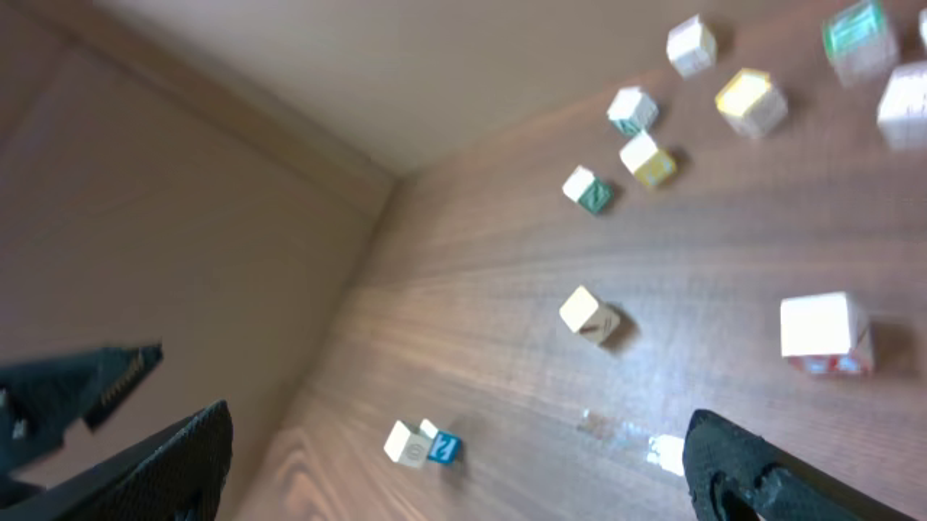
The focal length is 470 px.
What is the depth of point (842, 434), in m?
0.233
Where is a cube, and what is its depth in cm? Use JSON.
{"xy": [826, 323], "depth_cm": 23.6}
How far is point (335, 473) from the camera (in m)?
0.656
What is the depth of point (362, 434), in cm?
64.7
